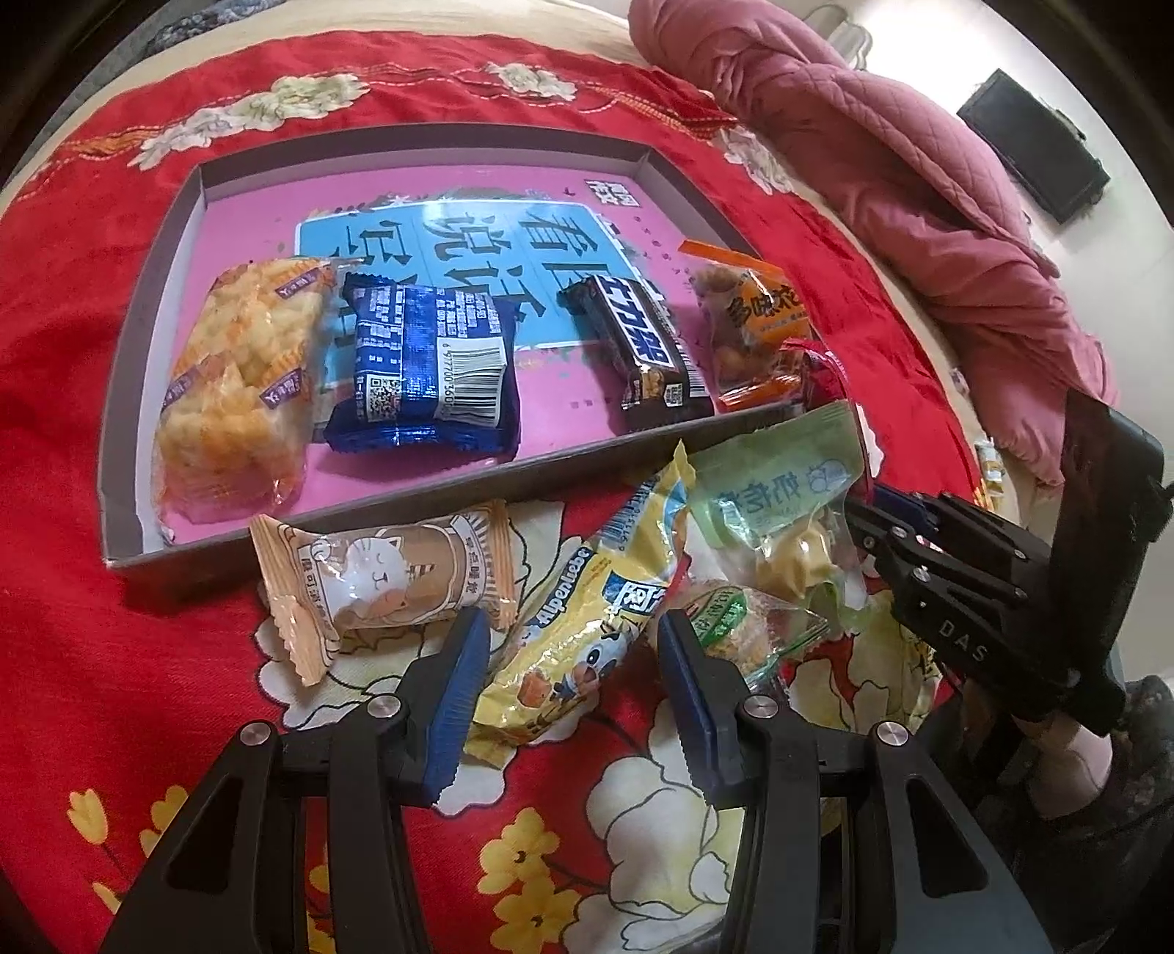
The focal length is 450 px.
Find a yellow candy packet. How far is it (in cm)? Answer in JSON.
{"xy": [577, 627], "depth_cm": 11.9}
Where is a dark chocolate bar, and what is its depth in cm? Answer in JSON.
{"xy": [662, 379], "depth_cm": 16.7}
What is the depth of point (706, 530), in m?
0.173
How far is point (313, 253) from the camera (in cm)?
15.7
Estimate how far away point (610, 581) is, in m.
0.128
